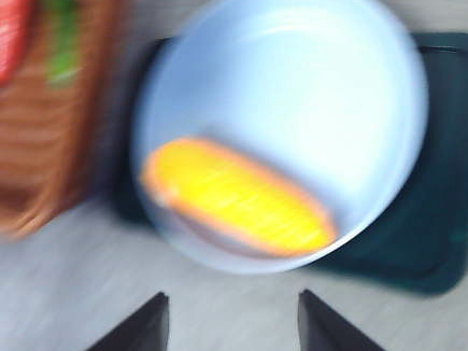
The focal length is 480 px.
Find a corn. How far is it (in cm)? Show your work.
Position in the image: (194, 176)
Endpoints: (149, 156), (333, 241)
Size in the image = sqrt((333 - 149)^2 + (241 - 156)^2) = 203 px
Real size ≈ 13.6 cm
Depth = focal length * real size / size in the image = 480 * 13.6 / 203 = 32.2 cm
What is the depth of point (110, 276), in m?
0.387
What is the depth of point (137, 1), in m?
0.443
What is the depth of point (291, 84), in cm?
34.8
